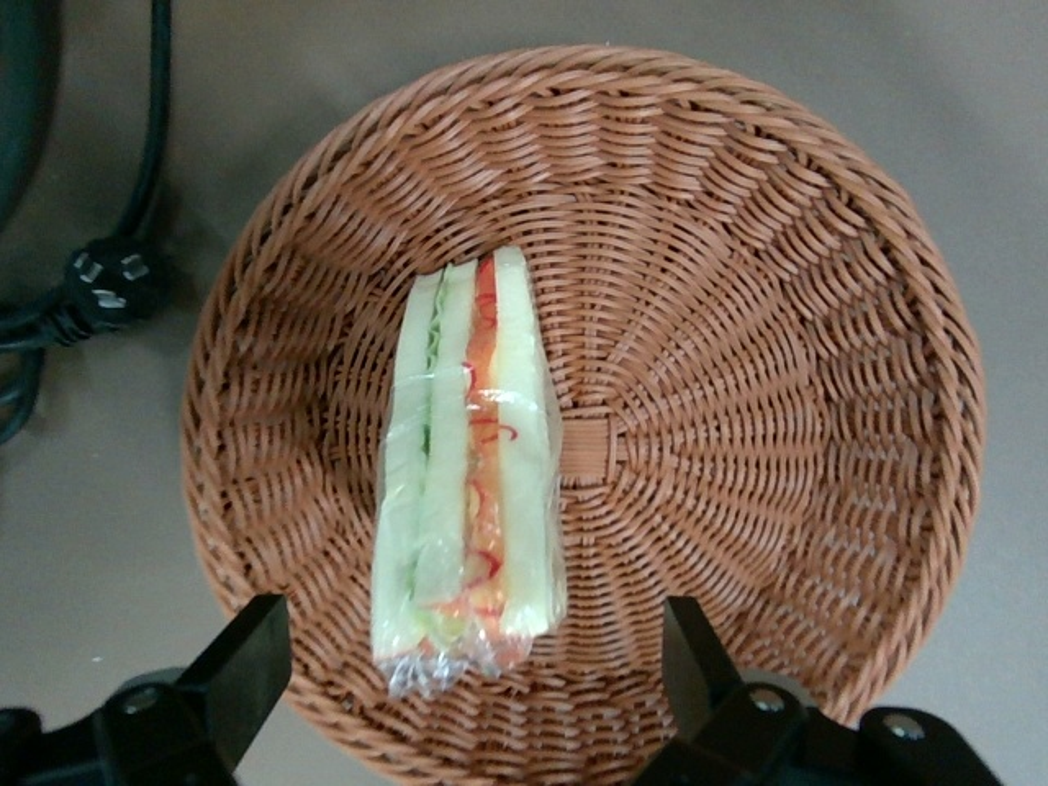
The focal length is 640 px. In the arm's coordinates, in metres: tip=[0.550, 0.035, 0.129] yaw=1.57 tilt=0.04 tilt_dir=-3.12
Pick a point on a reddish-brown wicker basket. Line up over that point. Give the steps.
Reddish-brown wicker basket: at (768, 377)
Going straight down, the gripper lands at: (481, 603)
Error right in the picture ≈ 0.113 m
Error up in the picture ≈ 0.048 m
Picture right, in the arm's axes = (cos(yaw), sin(yaw)) = (cos(1.57), sin(1.57)) = (0.001, 1.000)
Picture up, in the arm's axes = (-sin(yaw), cos(yaw)) = (-1.000, 0.001)
Move = error right × picture right + error up × picture up = 0.113 × (0.001, 1.000) + 0.048 × (-1.000, 0.001) = (-0.048, 0.113) m
Goal = tip + move = (0.550, 0.035) + (-0.048, 0.113) = (0.502, 0.148) m
Length of the move = √((-0.048)² + 0.113²) = 0.123 m
Lined up before the move (within 0.02 m)? 0.123 ≥ 0.02, so no
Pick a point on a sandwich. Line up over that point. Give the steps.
Sandwich: at (467, 475)
Going straight down, the gripper lands at: (481, 603)
Error right in the picture ≈ -0.006 m
Error up in the picture ≈ 0.028 m
Picture right, in the arm's axes = (cos(yaw), sin(yaw)) = (cos(1.57), sin(1.57)) = (0.001, 1.000)
Picture up, in the arm's axes = (-sin(yaw), cos(yaw)) = (-1.000, 0.001)
Move = error right × picture right + error up × picture up = -0.006 × (0.001, 1.000) + 0.028 × (-1.000, 0.001) = (-0.028, -0.006) m
Goal = tip + move = (0.550, 0.035) + (-0.028, -0.006) = (0.522, 0.029) m
Length of the move = √((-0.028)² + (-0.006)²) = 0.029 m
Lined up before the move (within 0.02 m)? 0.029 ≥ 0.02, so no
